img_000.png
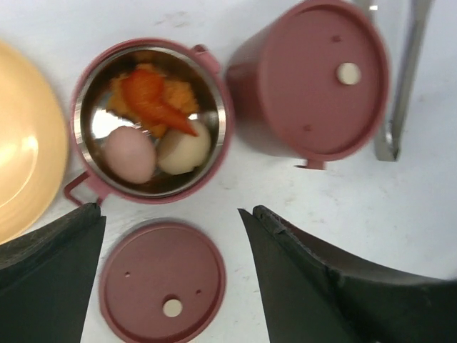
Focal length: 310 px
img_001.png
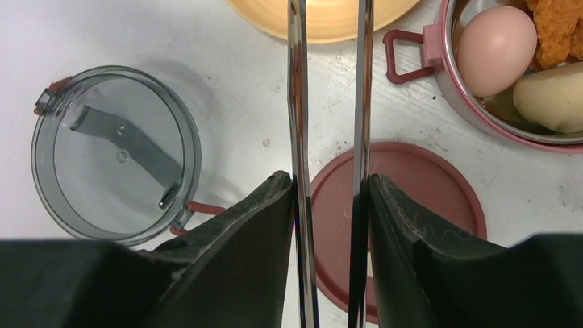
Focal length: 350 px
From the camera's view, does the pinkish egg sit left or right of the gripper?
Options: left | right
right
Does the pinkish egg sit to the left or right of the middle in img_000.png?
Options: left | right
left
